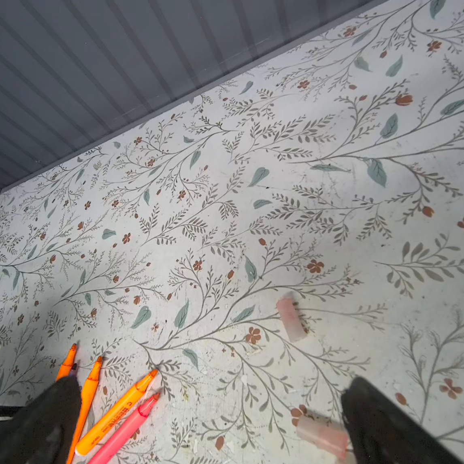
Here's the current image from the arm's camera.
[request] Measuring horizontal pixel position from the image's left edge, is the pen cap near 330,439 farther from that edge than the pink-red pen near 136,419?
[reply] yes
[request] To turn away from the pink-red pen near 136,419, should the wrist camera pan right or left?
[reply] right
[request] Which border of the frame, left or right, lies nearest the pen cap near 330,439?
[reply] right
